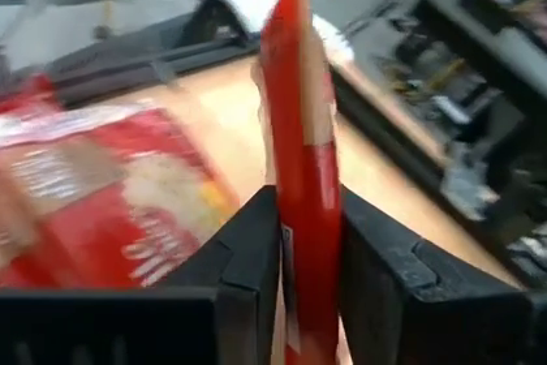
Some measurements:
From the fingertips, the distance to the red popcorn bag near (296, 86) comes to 0.038 m.
